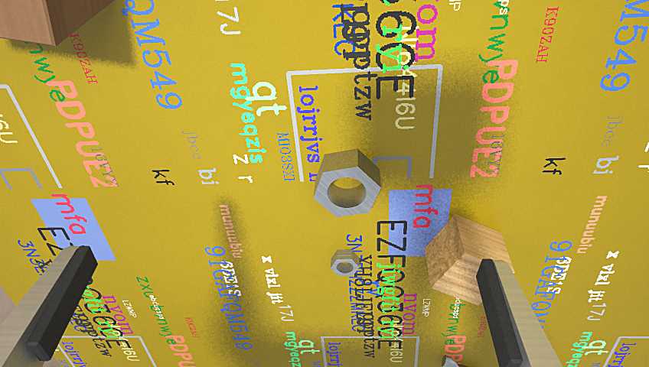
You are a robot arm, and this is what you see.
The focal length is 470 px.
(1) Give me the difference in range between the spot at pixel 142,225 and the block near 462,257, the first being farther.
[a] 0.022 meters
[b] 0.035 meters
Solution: [b] 0.035 meters
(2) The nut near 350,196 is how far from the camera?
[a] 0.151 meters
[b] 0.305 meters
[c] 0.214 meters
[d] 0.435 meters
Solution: [c] 0.214 meters
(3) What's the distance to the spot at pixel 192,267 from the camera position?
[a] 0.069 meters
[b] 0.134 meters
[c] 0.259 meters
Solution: [c] 0.259 meters
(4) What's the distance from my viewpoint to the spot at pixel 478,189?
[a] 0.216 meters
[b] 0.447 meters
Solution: [a] 0.216 meters
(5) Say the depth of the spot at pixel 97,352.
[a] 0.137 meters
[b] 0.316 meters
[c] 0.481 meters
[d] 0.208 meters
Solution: [b] 0.316 meters
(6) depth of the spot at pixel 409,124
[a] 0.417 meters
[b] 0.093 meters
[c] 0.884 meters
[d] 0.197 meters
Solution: [d] 0.197 meters
